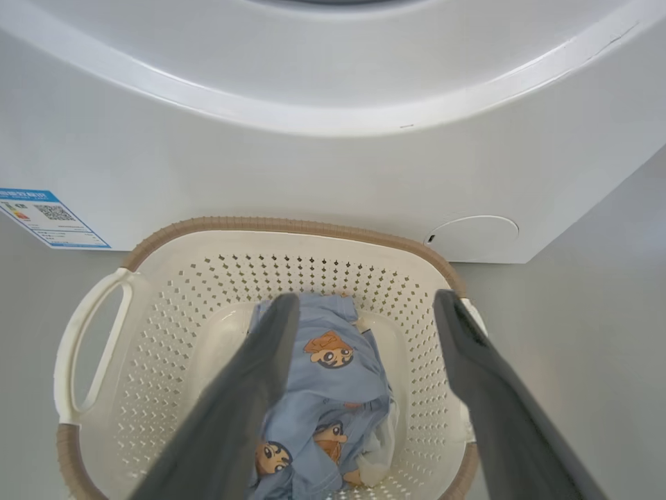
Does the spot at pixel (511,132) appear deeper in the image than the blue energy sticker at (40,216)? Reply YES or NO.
NO
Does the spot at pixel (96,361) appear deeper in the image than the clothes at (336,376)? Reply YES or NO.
YES
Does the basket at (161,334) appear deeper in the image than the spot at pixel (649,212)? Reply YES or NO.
NO
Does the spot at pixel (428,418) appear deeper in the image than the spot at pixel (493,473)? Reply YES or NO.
YES
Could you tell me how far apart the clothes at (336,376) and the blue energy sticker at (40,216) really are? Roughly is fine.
The clothes at (336,376) and the blue energy sticker at (40,216) are 30 centimetres apart.
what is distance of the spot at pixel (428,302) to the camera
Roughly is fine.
The estimated depth of the spot at pixel (428,302) from the camera is 32 centimetres.
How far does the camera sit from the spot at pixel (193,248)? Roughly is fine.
By my estimate, the spot at pixel (193,248) is 32 centimetres from the camera.
